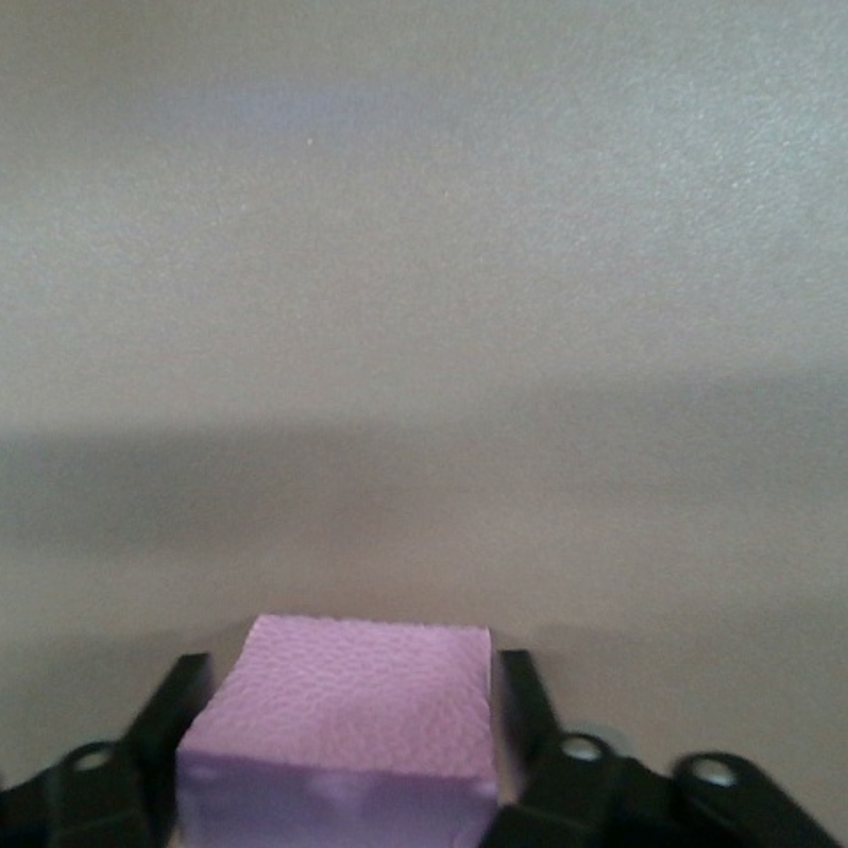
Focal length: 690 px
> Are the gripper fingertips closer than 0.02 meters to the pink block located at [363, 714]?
nope
